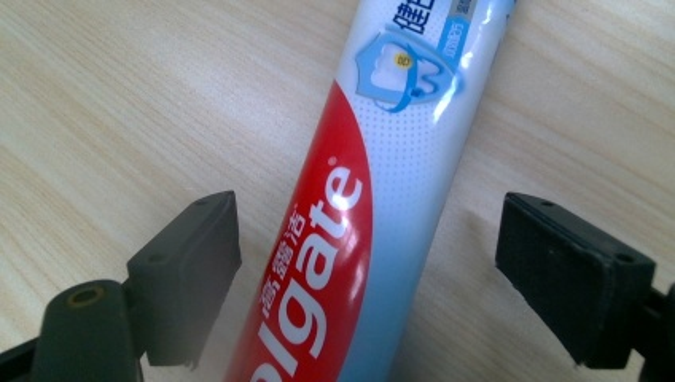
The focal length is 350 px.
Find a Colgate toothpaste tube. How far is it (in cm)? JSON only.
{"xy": [374, 198], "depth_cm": 8.7}
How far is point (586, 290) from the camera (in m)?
0.064
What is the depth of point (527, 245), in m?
0.079
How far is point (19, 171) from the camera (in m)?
0.124
